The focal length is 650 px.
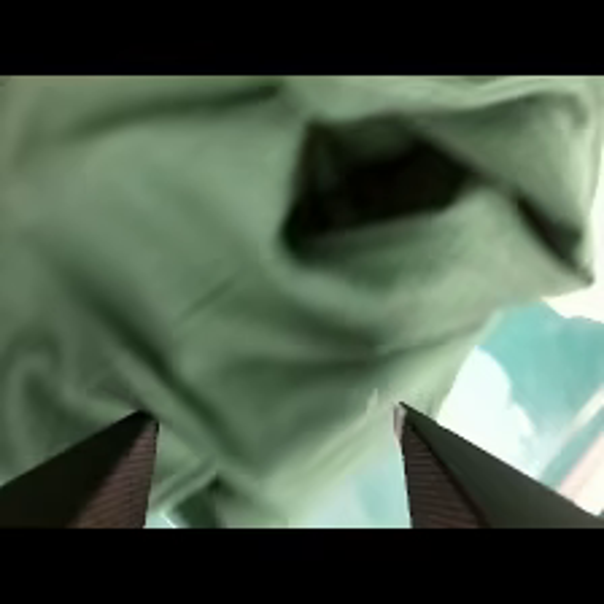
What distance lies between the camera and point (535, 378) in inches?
14.00

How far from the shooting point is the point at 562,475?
40.0cm

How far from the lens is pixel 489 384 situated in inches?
13.03

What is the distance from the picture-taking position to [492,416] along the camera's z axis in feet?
1.114

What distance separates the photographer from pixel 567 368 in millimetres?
372
